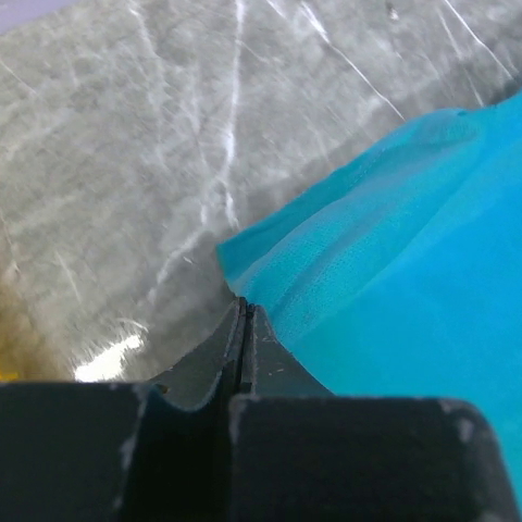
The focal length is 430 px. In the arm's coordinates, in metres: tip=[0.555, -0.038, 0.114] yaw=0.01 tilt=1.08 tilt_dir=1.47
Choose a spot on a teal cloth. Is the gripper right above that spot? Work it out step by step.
Teal cloth: pixel (445, 266)
Spot straight below the gripper: (221, 326)
Error right in the picture ≈ 0.126 m
Error up in the picture ≈ 0.035 m
Picture right, in the arm's axes = (cos(yaw), sin(yaw)) = (cos(0.01), sin(0.01)) = (1.000, 0.010)
Picture up, in the arm's axes = (-sin(yaw), cos(yaw)) = (-0.010, 1.000)
Move = error right × picture right + error up × picture up = 0.126 × (1.000, 0.010) + 0.035 × (-0.010, 1.000) = (0.126, 0.036) m
Target = tip + move = (0.555, -0.038) + (0.126, 0.036) = (0.681, -0.002) m
Length of the move = √(0.126² + 0.036²) = 0.131 m
Lined up (within 0.02 m)? 0.131 ≥ 0.02, so no
